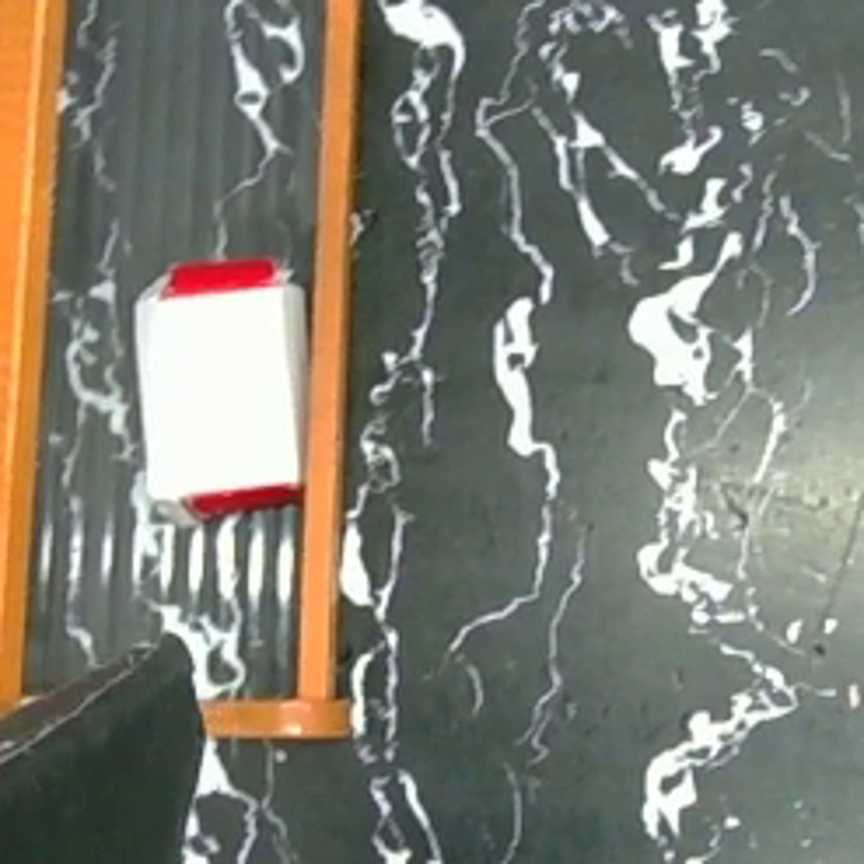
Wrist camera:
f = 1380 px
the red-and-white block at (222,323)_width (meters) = 0.053
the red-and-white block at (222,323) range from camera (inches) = 17.3
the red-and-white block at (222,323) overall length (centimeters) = 8.3
